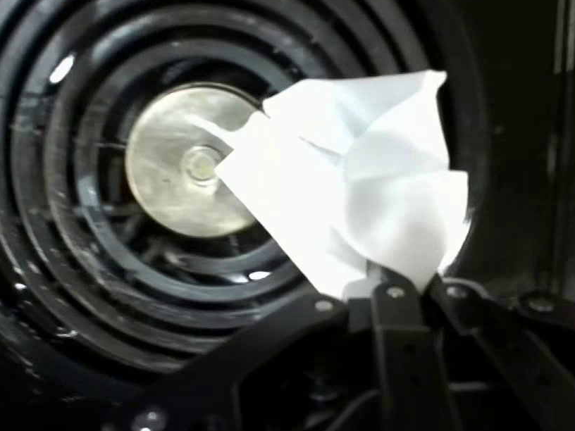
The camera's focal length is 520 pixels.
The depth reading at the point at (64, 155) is 20.5 cm.
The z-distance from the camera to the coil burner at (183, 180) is 20.7 cm.
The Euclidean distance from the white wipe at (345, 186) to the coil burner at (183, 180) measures 8.5 cm.
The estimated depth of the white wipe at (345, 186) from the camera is 14.5 cm.
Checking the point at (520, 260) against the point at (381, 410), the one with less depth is the point at (381, 410).
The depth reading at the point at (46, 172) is 20.6 cm.
